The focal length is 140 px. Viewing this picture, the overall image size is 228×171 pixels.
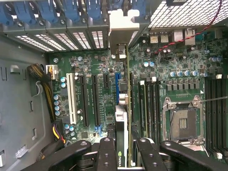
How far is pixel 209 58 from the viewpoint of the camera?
25.5 cm

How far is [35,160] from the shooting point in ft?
0.62

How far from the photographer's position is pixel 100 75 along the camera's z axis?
24.8 centimetres

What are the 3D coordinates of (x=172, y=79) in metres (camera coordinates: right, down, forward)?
(0.106, -0.013, 0.254)

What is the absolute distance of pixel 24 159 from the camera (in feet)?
0.54

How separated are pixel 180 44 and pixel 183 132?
16.0cm

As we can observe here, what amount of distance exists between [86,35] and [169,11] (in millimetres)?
99

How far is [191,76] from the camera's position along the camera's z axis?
255 millimetres

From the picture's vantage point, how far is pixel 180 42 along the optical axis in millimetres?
231

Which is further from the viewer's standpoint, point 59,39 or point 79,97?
point 79,97

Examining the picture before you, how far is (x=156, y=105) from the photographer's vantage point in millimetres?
253

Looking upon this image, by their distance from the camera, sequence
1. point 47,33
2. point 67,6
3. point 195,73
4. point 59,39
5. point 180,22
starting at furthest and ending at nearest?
point 195,73 > point 180,22 > point 59,39 > point 47,33 > point 67,6

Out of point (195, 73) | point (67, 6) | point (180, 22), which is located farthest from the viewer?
point (195, 73)

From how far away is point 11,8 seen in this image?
0.12 metres

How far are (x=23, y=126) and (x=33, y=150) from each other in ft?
0.13

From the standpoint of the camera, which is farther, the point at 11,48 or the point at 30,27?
the point at 11,48

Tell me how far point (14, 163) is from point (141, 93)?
0.19 m

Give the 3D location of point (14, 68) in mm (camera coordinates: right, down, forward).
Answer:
(-113, -22, 158)

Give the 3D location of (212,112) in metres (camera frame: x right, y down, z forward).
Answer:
(0.184, 0.048, 0.259)

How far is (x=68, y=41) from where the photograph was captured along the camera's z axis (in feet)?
0.59

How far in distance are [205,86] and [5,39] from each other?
12.14 inches

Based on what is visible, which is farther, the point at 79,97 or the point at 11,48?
the point at 79,97

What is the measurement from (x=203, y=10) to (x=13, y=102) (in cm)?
24.3
